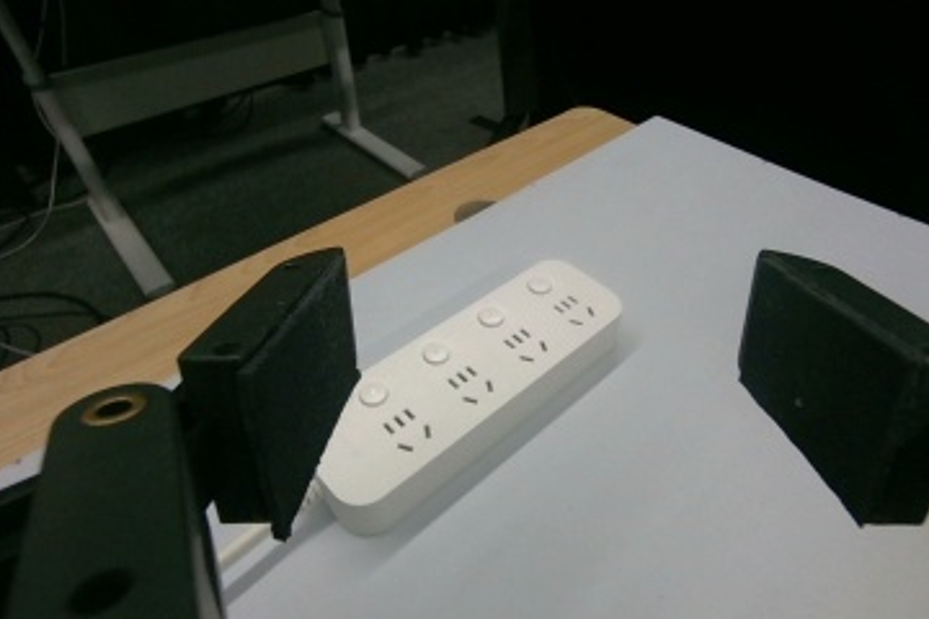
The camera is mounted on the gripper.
The power strip has a width of 7.3 cm.
